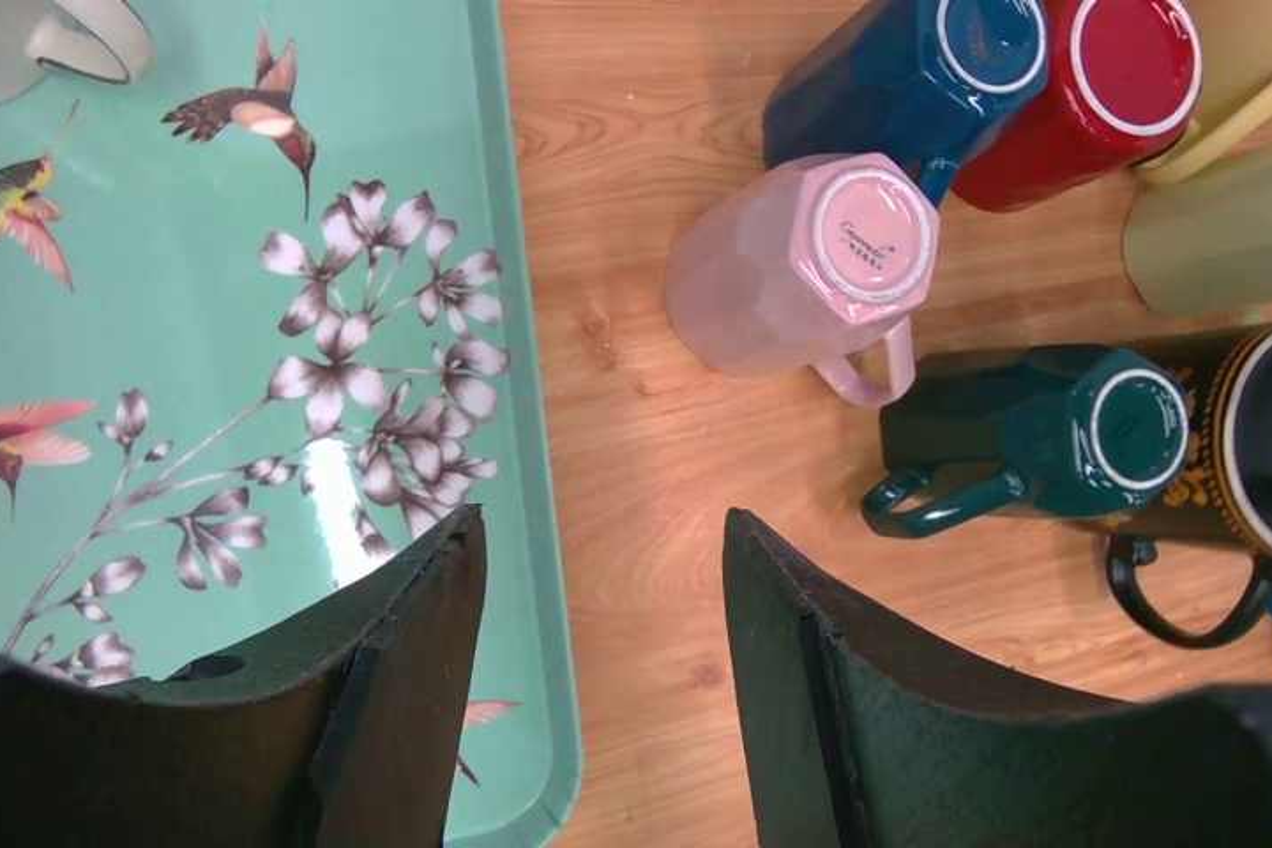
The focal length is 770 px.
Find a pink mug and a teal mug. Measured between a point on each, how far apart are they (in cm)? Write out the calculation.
Pink mug: at (801, 265), depth ~ 26.5 cm
Teal mug: at (1029, 431), depth ~ 30.1 cm
Offset in the image plane ~ 11.5 cm
Depth offset = 30.1 - 26.5 = 3.6 cm
Straight-line distance = sqrt(offset in the image plane**2 + depth offset**2) = sqrt(11.5**2 + 3.6**2) = 12.1 cm
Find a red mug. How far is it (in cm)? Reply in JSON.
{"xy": [1112, 106], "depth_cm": 32.4}
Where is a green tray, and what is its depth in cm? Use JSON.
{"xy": [212, 557], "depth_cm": 31.3}
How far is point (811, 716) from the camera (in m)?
0.08
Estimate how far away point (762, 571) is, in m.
0.11
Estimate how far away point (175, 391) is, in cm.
31.0
